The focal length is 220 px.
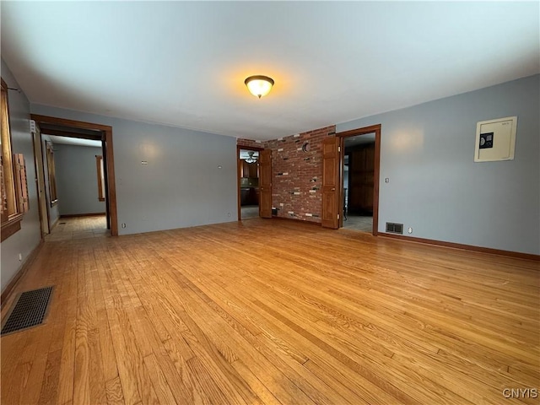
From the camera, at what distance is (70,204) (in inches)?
306

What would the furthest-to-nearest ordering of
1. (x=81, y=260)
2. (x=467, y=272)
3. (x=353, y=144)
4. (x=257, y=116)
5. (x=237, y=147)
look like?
(x=353, y=144) → (x=237, y=147) → (x=257, y=116) → (x=81, y=260) → (x=467, y=272)

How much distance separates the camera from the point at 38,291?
7.34 ft

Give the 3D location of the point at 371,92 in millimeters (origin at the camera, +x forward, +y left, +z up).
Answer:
(3373, -1538, 1666)

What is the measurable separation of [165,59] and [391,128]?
12.9 ft

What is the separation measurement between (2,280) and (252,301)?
93.3 inches

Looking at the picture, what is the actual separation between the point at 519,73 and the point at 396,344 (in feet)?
12.5

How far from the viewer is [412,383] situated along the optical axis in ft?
3.85

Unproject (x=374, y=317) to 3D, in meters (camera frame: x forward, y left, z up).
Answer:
(1.76, -0.82, -0.91)

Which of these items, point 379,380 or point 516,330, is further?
point 516,330

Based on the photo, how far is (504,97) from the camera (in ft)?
10.4

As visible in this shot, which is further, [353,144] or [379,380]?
[353,144]

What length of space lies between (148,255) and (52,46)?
2.65m

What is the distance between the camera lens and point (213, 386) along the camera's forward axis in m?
1.16

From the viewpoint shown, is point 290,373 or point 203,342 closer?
point 290,373

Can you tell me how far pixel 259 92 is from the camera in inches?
116

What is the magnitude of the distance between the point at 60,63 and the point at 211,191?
153 inches

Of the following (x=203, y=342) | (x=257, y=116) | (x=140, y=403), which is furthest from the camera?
(x=257, y=116)

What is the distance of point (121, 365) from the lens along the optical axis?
130 centimetres

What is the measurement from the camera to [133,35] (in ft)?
6.79

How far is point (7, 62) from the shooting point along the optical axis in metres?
2.53

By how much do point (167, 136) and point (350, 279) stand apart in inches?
196

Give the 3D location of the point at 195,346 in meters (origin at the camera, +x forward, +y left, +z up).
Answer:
(1.46, 0.49, -0.94)
